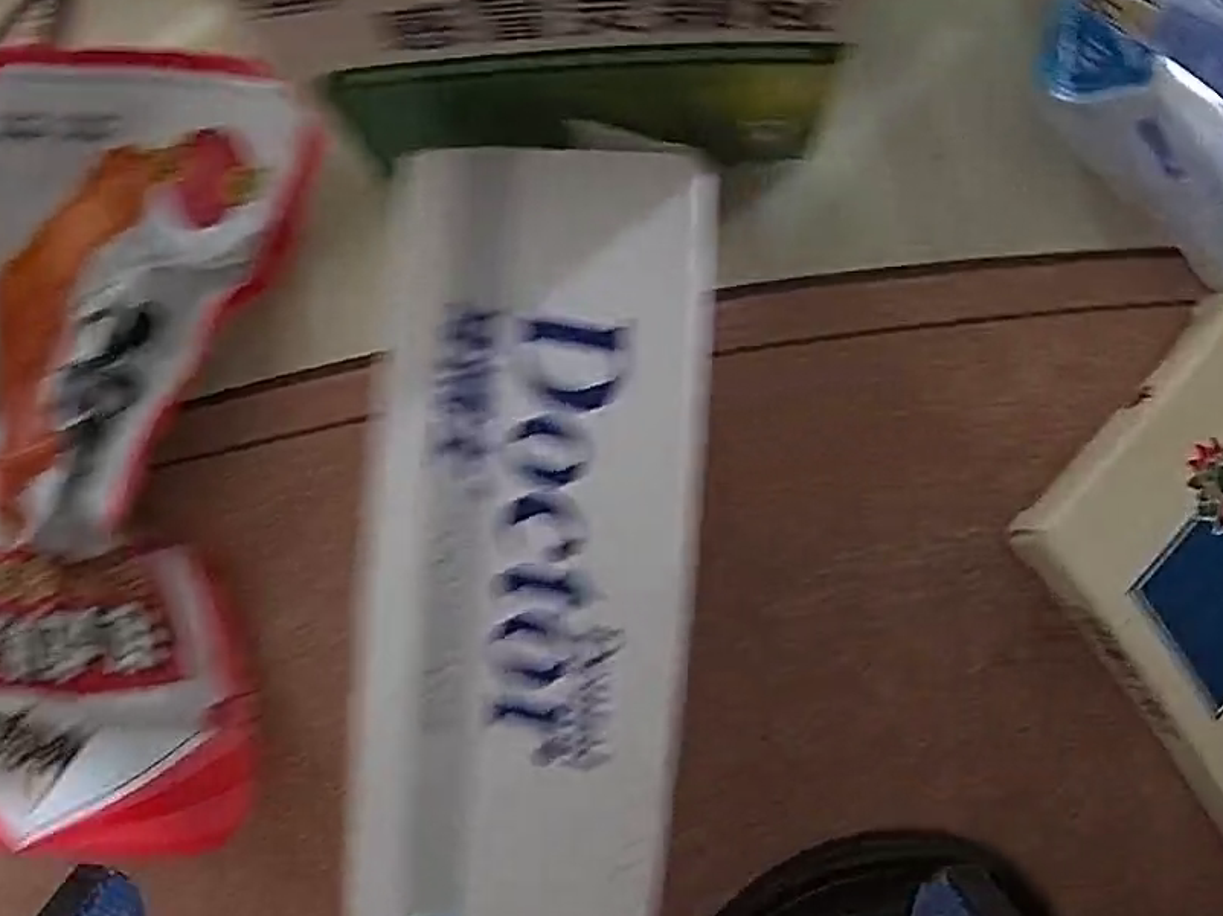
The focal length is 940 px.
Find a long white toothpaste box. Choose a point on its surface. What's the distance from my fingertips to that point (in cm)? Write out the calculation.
Where the fingertips would meet: at (524, 841), depth ≈ 13.1 cm
Long white toothpaste box: at (537, 429), depth ≈ 12.5 cm
Forward = object depth - fingertip depth = 12.5 - 13.1 = -0.6 cm
Right of the fingertips ≈ 0.2 cm
Down from the fingertips ≈ -5.7 cm
Straight-line distance = sqrt(forward^2 + right^2 + down^2) = sqrt((-0.6)^2 + 0.2^2 + (-5.7)^2) = 5.7 cm
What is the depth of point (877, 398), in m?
0.16
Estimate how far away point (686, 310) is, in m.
0.12
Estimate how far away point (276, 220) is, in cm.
16.5
